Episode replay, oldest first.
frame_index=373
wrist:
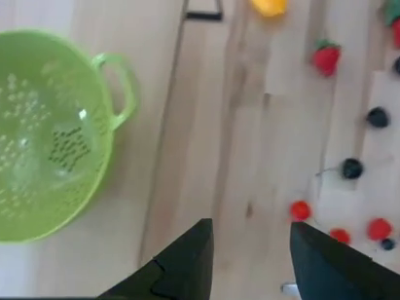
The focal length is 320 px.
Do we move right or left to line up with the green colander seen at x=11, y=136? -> left
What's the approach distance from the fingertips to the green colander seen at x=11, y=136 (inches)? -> 6.8 inches
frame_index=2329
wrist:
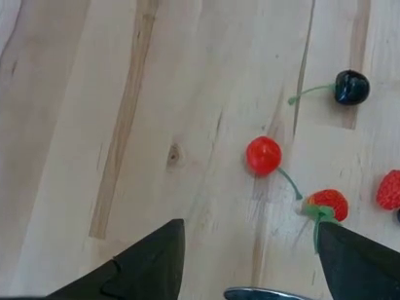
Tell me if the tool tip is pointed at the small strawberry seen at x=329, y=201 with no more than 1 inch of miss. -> no
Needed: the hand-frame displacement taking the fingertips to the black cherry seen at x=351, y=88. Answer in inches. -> right by 3.1 inches, then up by 1.6 inches, then forward by 5.1 inches
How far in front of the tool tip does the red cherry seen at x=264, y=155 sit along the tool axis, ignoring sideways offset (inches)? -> 4.2 inches
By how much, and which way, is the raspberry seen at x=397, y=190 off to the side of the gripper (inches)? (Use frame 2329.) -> right by 4.1 inches
